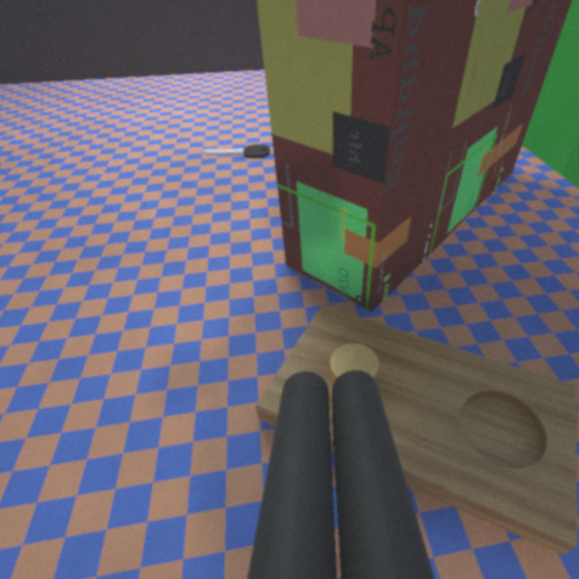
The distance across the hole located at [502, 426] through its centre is 2.8 cm.
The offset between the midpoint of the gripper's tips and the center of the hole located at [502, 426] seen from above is 5.9 cm.
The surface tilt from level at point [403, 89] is 90 degrees.
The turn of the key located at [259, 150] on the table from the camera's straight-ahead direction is 81 degrees.
